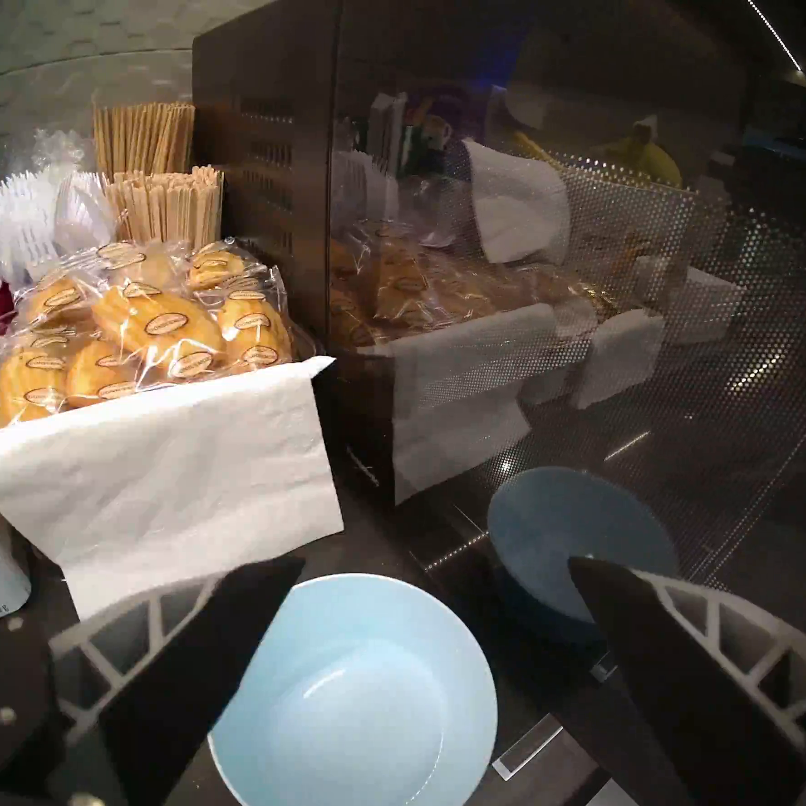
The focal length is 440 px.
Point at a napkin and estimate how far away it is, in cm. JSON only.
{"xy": [162, 464], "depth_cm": 20.9}
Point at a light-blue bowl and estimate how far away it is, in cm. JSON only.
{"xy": [361, 710], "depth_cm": 20.9}
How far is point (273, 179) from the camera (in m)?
0.28
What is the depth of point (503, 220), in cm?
16.4
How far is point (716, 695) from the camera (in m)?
0.06
